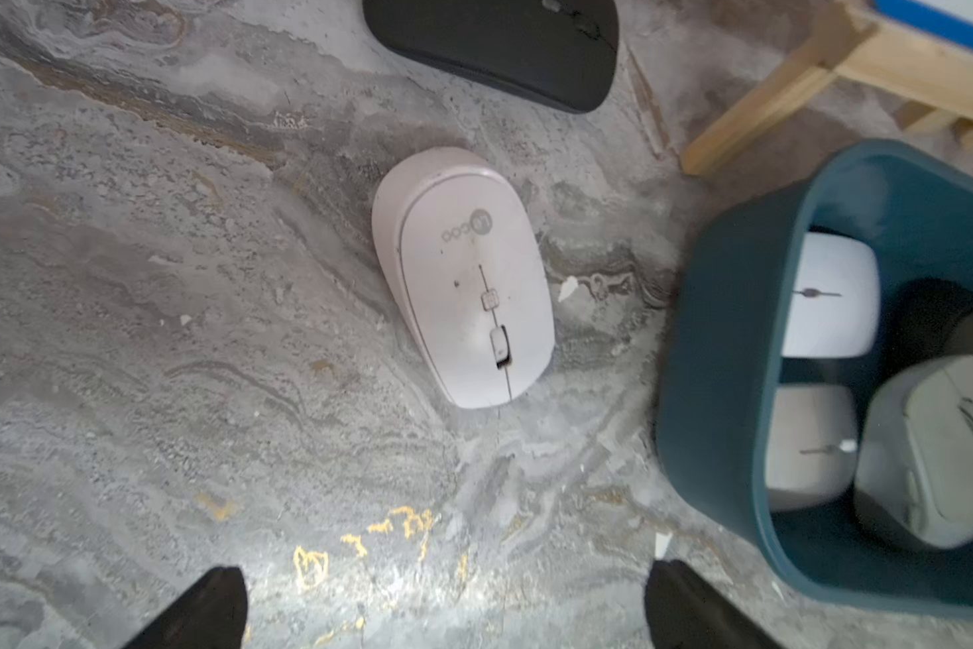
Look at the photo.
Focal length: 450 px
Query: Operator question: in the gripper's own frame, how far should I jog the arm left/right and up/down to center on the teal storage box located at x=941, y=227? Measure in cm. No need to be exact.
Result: Shift 22cm right and 3cm up.
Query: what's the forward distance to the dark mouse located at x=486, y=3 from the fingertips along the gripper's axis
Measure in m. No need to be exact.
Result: Looks like 0.14m.
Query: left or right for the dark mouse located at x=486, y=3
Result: Should be right.
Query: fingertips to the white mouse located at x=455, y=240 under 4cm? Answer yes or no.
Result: no
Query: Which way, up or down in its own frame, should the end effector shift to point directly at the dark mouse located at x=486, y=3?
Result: The gripper should go up.
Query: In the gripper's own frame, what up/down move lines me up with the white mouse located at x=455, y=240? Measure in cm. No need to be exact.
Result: Move the gripper 4cm up.
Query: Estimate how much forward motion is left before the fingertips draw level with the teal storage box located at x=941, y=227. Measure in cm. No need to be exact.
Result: About 14cm, forward only.
